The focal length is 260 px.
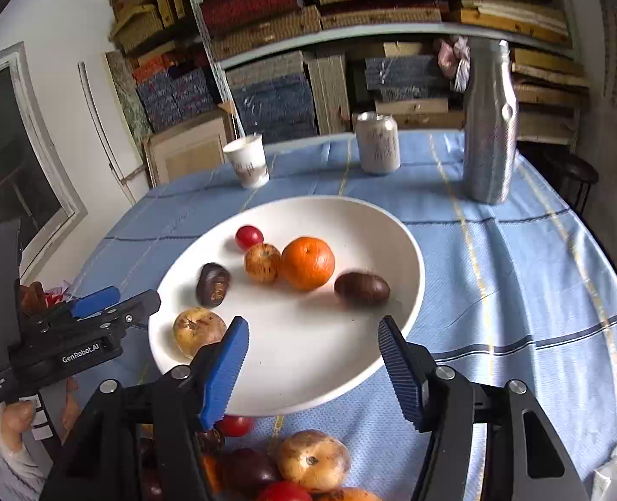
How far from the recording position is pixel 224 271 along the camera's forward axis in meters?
0.247

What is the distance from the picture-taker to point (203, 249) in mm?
301

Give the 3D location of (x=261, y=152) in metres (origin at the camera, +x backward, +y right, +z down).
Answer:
(-0.434, -0.082, -0.171)

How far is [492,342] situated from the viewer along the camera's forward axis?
15.9 cm

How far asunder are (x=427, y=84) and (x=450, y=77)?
128mm

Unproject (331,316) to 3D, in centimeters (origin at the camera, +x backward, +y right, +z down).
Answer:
(-21.3, 1.9, 5.5)

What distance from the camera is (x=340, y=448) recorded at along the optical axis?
0.122 meters

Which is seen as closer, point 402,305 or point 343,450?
point 343,450

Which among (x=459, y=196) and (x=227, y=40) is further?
(x=227, y=40)

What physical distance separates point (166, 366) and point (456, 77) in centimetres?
123.7

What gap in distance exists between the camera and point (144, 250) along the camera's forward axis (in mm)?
397

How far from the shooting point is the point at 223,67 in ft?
3.391

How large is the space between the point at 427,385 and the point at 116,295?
28.2 cm

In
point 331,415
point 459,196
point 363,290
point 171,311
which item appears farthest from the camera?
point 459,196

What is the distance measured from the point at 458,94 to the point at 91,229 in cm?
193.1

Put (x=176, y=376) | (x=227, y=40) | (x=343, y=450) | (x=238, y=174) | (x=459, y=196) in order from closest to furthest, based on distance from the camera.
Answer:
(x=176, y=376) → (x=343, y=450) → (x=459, y=196) → (x=238, y=174) → (x=227, y=40)

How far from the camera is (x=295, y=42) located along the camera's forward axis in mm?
906

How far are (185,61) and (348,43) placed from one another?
0.993 meters

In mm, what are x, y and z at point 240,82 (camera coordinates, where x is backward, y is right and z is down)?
(-1098, -343, -840)

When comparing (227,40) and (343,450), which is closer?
(343,450)

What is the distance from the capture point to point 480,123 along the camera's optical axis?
0.235 m

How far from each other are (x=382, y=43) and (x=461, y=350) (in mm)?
1252

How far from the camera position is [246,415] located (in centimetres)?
13.1
